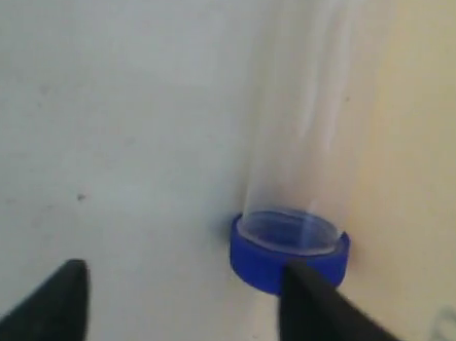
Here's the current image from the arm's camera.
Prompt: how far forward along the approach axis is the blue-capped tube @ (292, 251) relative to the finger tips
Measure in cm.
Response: 2.6 centimeters

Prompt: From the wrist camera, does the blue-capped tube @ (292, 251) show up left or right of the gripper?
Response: right

